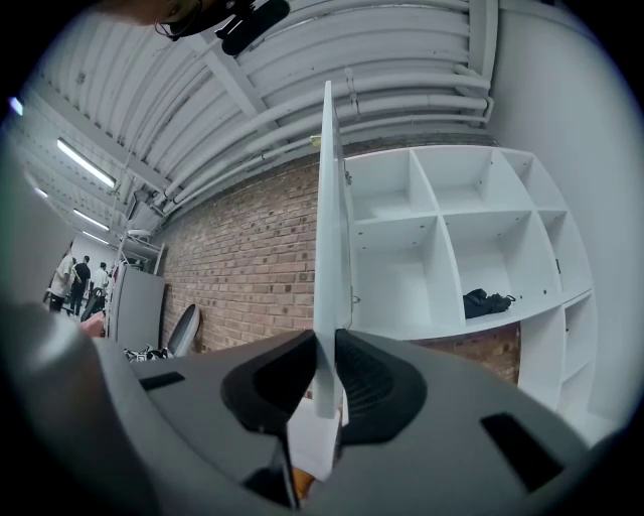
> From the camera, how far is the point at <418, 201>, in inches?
Along the camera's viewing axis, the point at <418, 201> is 20.7 inches out.
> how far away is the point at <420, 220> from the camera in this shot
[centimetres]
Along the camera's viewing axis, the point at <420, 220> is 39.6 centimetres out.
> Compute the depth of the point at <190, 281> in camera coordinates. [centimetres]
The camera sees the point at <190, 281> at a depth of 115.4 centimetres.
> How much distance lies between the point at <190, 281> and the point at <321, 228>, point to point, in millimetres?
The estimated distance from the point at <321, 228> to the point at <190, 281> is 1650 millimetres.
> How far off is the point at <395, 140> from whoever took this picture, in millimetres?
From where the picture was taken, the point at <395, 140> is about 949 millimetres away.
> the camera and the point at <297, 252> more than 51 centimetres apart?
yes
